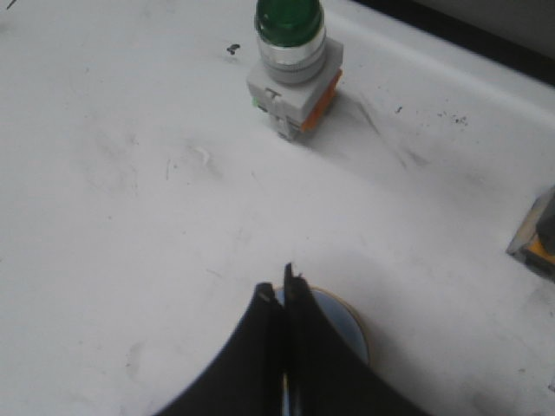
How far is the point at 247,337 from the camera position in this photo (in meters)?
0.08

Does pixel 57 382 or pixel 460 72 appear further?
pixel 460 72

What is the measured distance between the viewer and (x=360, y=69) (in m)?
0.24

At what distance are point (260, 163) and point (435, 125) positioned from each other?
94 millimetres

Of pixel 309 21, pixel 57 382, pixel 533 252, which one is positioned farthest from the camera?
pixel 57 382

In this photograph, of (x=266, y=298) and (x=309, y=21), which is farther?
(x=309, y=21)

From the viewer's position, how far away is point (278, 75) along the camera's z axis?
0.580 ft

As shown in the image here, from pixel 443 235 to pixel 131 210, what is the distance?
6.27 inches

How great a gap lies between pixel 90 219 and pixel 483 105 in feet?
0.71

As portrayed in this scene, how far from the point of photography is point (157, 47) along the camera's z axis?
0.26 metres

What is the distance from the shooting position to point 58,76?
0.26 m

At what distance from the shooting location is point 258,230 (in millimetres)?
217

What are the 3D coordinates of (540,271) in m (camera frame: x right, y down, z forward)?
(0.121, 0.034, 0.196)

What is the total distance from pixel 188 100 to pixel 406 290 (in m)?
0.15

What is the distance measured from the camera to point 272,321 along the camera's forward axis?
9.0 cm

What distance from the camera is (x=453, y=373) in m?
0.19

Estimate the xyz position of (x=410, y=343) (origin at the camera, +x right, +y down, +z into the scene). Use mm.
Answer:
(61, 66, 195)

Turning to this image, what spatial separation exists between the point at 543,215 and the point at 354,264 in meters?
0.08

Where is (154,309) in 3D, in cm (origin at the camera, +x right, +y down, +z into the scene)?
(-5.9, 5.5, 21.0)

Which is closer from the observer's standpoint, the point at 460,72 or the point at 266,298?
the point at 266,298

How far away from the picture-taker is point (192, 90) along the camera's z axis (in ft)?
0.81

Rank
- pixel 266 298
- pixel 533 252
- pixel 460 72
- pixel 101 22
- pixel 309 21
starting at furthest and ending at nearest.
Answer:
pixel 101 22, pixel 460 72, pixel 533 252, pixel 309 21, pixel 266 298

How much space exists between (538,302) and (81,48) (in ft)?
0.93
